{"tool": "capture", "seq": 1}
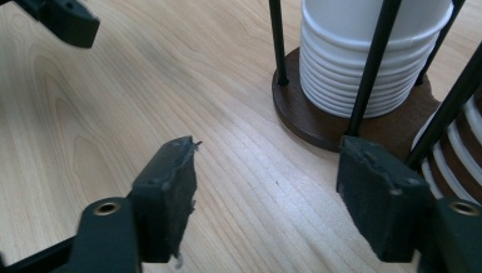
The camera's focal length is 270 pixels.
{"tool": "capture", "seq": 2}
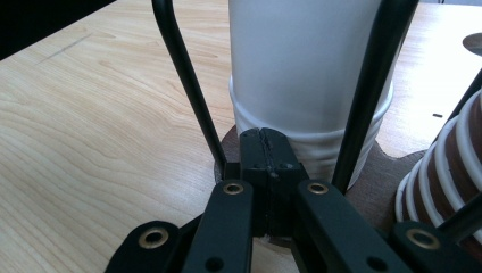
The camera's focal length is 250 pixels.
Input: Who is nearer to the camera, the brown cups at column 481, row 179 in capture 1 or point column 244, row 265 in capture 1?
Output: brown cups at column 481, row 179 in capture 1
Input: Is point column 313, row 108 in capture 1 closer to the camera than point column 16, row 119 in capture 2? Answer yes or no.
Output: Yes
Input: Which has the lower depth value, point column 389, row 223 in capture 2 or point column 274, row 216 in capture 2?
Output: point column 274, row 216 in capture 2
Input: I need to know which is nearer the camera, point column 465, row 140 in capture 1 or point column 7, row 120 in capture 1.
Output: point column 465, row 140 in capture 1
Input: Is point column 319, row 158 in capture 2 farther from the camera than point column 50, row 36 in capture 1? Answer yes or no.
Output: No
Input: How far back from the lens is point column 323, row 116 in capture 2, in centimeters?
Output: 8.4
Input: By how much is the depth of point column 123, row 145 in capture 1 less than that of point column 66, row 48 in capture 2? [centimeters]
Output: 13.5
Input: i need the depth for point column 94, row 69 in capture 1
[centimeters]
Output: 27.2
